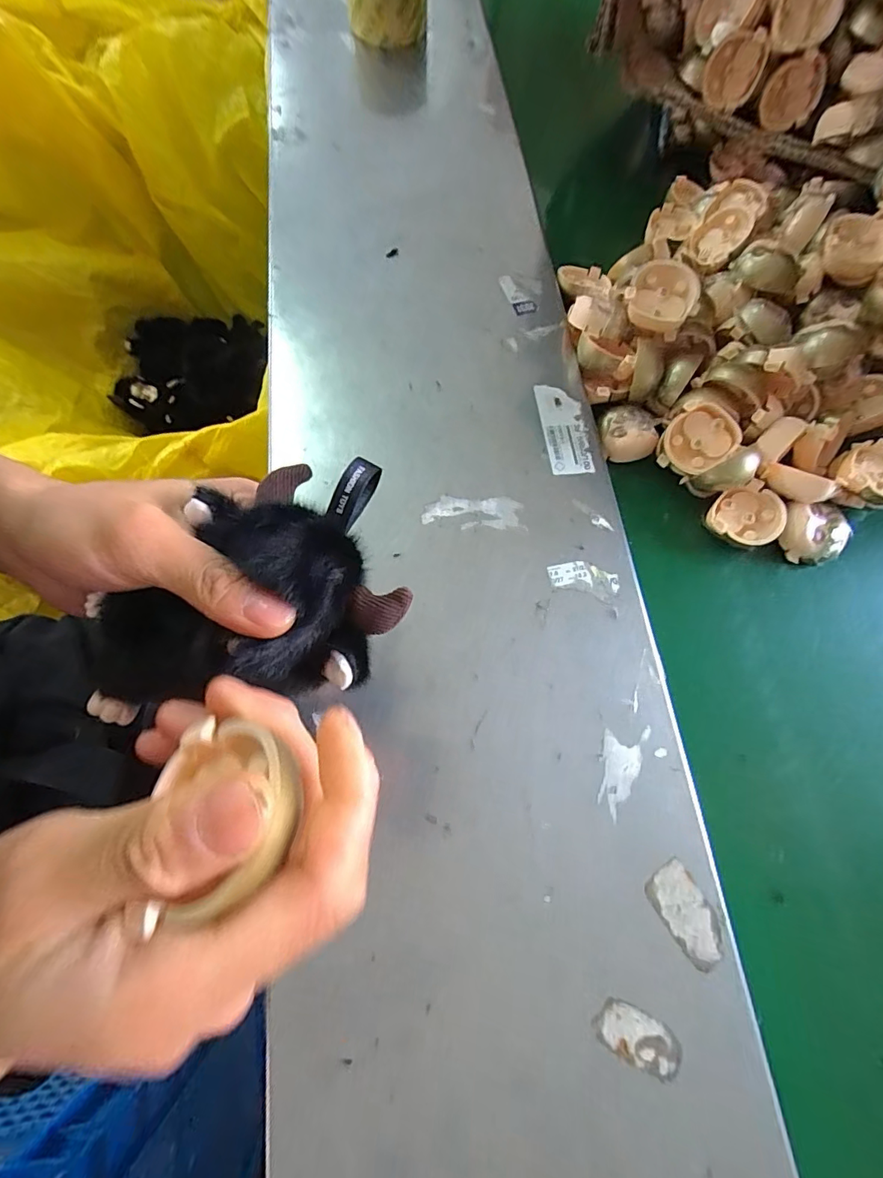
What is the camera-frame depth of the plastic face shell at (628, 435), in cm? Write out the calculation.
Opposite edges: (599, 434), (659, 434)
Physical size across the line of sight ≈ 4.7 cm
Apparent size = 659 − 599 = 60 px
Focal length ≈ 480 px
Distance from the camera = focal length × physical size ÷ apparent size = 480 × 4.7 ÷ 60 = 37.6 cm
